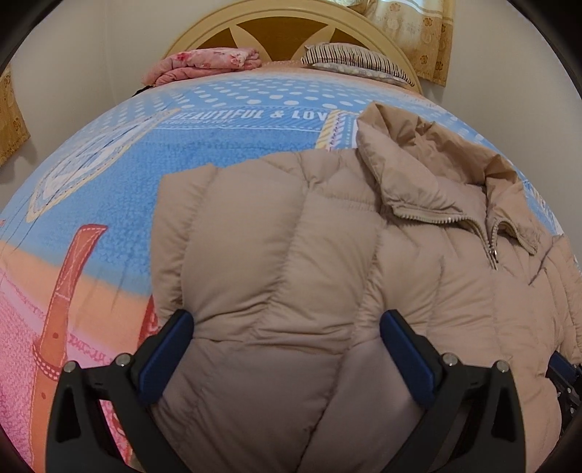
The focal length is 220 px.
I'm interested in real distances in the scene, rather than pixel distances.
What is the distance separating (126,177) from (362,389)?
0.938 feet

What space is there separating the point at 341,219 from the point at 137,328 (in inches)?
5.31

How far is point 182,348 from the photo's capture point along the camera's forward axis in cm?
8.9

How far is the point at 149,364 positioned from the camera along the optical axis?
0.066 m

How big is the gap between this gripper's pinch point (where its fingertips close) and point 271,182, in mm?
78

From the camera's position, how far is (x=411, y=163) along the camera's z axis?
0.147m

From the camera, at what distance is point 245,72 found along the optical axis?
705 millimetres

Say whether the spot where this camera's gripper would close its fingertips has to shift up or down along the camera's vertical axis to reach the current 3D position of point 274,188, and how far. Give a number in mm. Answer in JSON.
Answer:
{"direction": "up", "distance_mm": 71}

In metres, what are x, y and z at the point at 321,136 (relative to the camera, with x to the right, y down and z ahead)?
(0.048, -0.140, 0.256)

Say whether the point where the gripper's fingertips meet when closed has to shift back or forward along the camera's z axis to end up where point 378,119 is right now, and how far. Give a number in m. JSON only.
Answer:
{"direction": "forward", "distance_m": 0.049}

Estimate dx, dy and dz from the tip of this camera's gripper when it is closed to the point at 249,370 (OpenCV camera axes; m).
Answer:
(-0.015, 0.019, -0.045)

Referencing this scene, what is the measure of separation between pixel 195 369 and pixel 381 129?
24.2cm

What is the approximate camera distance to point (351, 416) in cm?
8.4

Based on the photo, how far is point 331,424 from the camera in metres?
0.085

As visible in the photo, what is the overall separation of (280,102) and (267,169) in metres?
0.306

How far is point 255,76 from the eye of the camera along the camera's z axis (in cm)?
61.5

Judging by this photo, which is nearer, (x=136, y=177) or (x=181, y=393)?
(x=181, y=393)

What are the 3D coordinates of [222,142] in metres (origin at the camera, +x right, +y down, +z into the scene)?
(-0.073, -0.124, 0.238)

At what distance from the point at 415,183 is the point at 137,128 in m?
0.445

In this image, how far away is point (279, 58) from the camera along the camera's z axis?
1033mm

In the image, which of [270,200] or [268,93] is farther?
[268,93]

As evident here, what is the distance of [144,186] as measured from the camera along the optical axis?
18.4cm

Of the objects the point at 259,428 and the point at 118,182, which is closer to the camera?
the point at 259,428

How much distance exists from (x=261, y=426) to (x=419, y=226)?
15.3cm

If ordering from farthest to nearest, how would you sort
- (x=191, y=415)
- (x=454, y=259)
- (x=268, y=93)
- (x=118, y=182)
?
(x=268, y=93) > (x=118, y=182) > (x=454, y=259) > (x=191, y=415)

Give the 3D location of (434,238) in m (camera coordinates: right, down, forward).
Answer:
(0.104, -0.006, 0.129)

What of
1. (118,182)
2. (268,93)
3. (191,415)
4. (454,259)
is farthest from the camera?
(268,93)
